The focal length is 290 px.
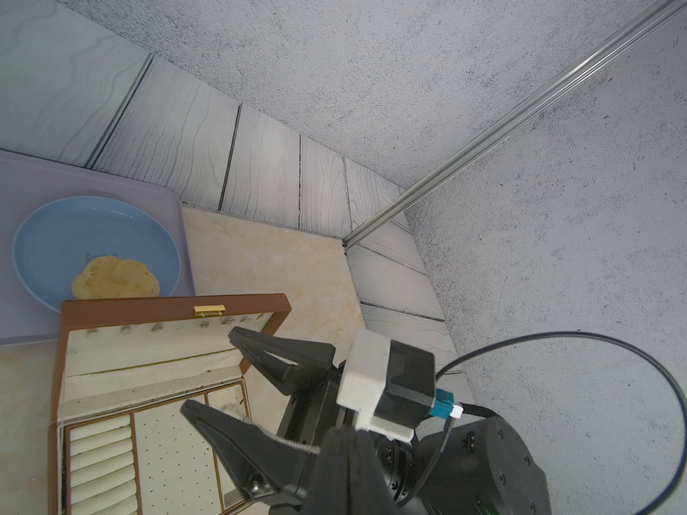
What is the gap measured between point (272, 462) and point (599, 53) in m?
0.859

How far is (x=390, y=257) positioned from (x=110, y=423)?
0.709 metres

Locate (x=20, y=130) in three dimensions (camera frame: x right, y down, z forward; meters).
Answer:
(-0.443, -0.162, 0.395)

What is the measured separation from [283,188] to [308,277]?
0.227 m

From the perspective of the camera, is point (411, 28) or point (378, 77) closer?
point (411, 28)

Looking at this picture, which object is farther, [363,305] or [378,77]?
[363,305]

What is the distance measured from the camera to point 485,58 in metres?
0.576

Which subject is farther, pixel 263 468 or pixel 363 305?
pixel 363 305

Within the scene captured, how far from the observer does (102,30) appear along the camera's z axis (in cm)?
37.4

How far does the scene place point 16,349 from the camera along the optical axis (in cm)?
34.1

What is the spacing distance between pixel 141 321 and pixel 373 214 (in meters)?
0.712

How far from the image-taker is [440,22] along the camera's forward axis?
498mm

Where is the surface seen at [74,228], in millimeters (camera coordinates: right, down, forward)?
(-409, -40, 431)

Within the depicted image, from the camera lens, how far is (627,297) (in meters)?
0.557

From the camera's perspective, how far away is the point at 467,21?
1.664 ft

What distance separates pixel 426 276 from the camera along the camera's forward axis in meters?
0.812

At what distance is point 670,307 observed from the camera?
1.708ft

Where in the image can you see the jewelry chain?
[296, 445]
